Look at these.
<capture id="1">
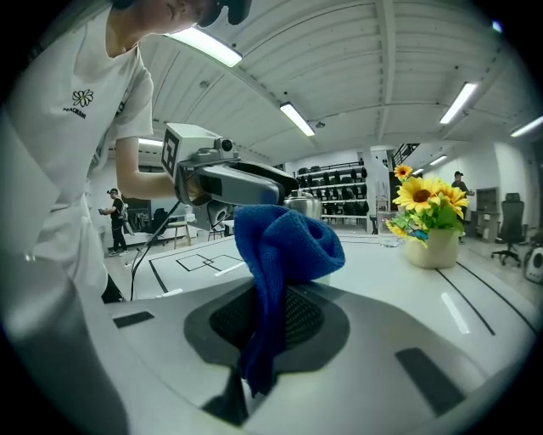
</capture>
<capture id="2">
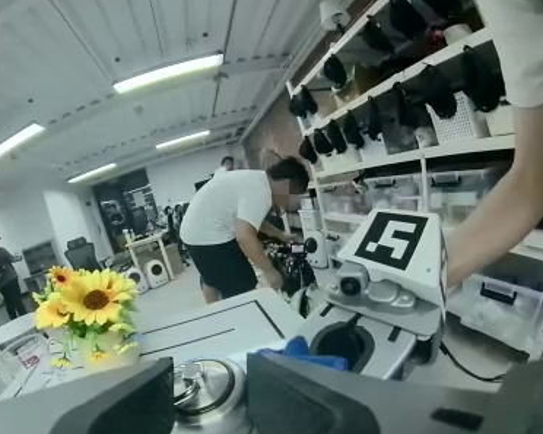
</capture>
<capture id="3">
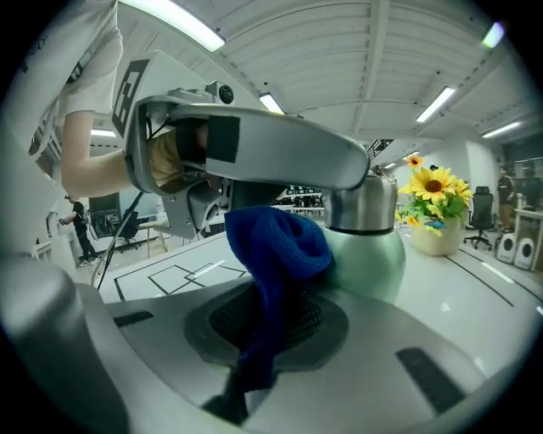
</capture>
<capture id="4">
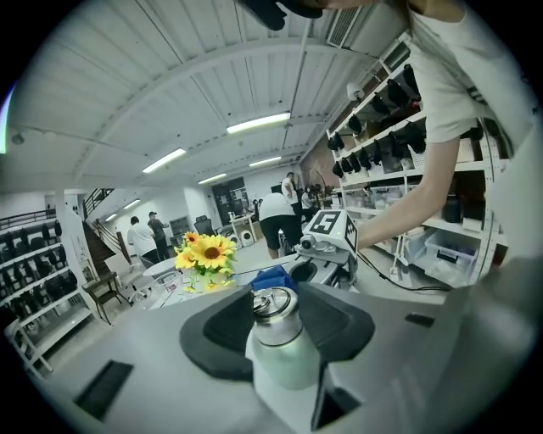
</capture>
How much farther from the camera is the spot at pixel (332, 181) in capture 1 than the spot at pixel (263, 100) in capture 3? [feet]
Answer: 5.2
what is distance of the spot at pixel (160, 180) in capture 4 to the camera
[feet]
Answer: 11.5
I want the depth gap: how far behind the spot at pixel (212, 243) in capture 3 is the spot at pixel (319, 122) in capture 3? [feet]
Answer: 7.6
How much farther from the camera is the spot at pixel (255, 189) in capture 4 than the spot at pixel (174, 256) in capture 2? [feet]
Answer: 4.7
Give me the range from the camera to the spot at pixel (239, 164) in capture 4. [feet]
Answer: 14.8
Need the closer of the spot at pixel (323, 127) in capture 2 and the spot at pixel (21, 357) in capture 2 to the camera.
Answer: spot at pixel (21, 357) in capture 2
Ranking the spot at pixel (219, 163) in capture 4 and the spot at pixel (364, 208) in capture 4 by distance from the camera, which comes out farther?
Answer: spot at pixel (219, 163) in capture 4
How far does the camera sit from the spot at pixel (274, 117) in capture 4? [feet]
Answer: 6.3
